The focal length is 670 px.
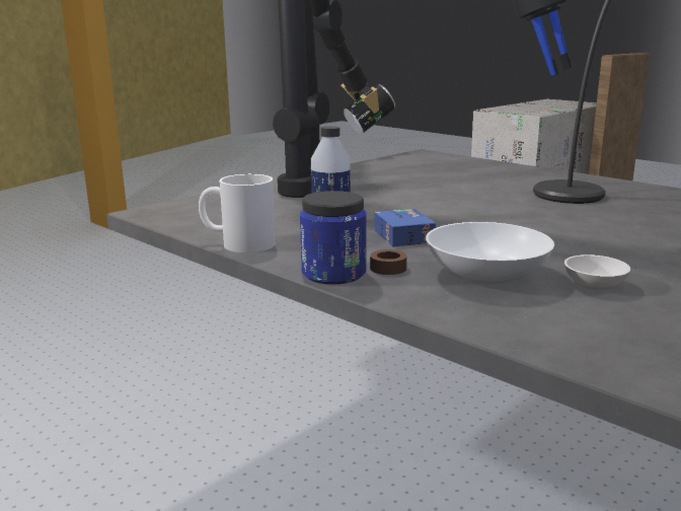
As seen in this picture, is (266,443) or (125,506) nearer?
(125,506)

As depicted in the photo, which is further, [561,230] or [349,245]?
[561,230]

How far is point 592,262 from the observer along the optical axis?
0.872m

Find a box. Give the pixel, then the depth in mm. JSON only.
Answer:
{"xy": [403, 226], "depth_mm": 995}

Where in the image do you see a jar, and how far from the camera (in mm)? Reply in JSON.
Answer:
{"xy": [333, 237], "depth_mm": 832}

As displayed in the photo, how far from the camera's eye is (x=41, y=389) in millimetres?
1918

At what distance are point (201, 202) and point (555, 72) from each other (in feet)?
1.847

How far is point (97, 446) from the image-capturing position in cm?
165.5

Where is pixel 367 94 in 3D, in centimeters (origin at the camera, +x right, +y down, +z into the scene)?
(6.3, -37.5, 156.7)

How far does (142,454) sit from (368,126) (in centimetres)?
95.3

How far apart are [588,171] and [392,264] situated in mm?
2001

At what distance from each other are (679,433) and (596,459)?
1.098m

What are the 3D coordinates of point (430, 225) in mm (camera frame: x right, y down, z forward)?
(135, -45, 1006)

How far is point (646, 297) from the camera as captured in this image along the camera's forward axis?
0.803 metres

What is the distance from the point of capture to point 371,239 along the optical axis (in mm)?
1036

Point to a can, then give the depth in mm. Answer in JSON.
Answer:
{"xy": [364, 113], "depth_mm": 1616}

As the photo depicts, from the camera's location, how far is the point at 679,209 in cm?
119.1

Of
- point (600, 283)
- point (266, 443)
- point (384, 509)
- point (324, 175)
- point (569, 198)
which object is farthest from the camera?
point (266, 443)

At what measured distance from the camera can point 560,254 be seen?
37.70 inches

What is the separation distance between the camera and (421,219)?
3.363 ft
